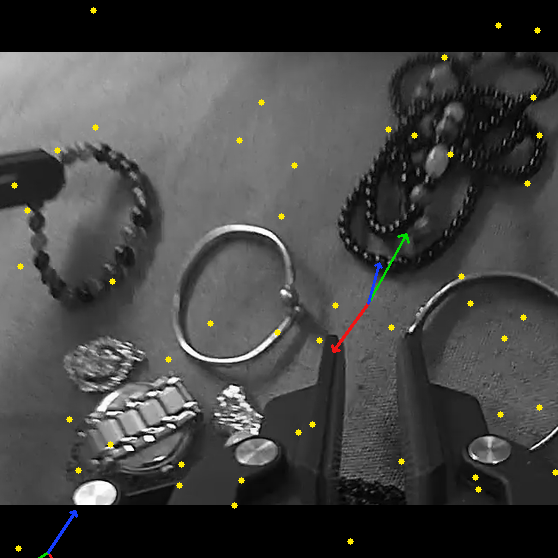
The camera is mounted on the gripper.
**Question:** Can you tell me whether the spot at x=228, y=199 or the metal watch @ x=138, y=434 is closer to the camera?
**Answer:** the metal watch @ x=138, y=434

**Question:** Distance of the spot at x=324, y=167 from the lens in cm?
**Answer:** approximately 16.8 cm

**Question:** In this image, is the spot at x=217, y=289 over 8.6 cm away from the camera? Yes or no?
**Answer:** yes

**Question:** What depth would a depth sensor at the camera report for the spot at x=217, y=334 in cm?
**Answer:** approximately 16.5 cm

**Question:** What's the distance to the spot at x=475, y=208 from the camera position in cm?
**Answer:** approximately 14.0 cm

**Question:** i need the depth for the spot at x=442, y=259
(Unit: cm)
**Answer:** approximately 14.1 cm

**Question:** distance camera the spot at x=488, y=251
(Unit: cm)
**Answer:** approximately 13.5 cm

